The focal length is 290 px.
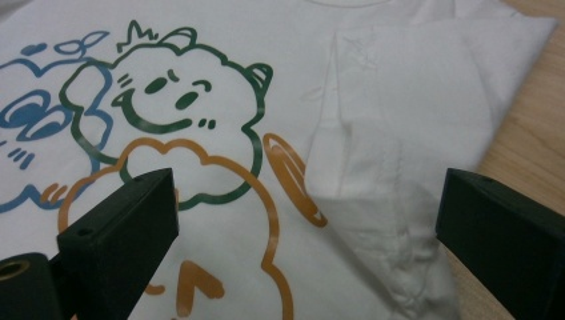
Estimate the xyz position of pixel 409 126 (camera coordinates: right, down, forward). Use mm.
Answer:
(59, -16, 134)

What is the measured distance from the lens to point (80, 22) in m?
0.18

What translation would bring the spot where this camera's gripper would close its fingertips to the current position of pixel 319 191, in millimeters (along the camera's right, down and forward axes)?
(6, 6, 6)

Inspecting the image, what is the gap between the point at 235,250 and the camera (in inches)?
4.44

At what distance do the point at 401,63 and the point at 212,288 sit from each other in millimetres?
141

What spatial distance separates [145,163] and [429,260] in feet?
0.41

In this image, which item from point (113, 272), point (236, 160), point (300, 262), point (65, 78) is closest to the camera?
point (113, 272)

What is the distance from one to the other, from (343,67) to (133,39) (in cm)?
12.4

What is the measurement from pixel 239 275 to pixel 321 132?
71mm

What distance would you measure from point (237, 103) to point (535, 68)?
0.15 meters

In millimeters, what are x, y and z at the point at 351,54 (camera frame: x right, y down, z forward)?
(38, -58, 158)

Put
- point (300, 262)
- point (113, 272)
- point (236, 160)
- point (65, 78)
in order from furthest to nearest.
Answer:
point (65, 78)
point (236, 160)
point (300, 262)
point (113, 272)

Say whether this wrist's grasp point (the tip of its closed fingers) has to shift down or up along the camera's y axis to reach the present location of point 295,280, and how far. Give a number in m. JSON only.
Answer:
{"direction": "down", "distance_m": 0.038}

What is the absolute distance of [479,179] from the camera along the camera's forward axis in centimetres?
7.8

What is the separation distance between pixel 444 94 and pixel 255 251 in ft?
0.39

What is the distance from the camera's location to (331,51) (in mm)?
159

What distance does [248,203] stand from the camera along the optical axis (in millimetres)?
121

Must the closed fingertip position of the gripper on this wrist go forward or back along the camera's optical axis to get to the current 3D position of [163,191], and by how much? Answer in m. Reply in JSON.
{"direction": "back", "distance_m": 0.032}

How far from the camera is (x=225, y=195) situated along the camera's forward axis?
4.86 inches

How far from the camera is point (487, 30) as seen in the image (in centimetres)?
16.0

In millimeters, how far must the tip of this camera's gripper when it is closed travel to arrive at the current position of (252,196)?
25

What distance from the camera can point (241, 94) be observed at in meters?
0.15

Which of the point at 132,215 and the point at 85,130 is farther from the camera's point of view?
the point at 85,130

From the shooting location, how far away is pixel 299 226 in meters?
0.12

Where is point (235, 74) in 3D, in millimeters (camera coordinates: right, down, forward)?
(-25, -46, 155)

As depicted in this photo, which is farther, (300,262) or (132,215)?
(300,262)

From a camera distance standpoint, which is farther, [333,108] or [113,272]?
[333,108]
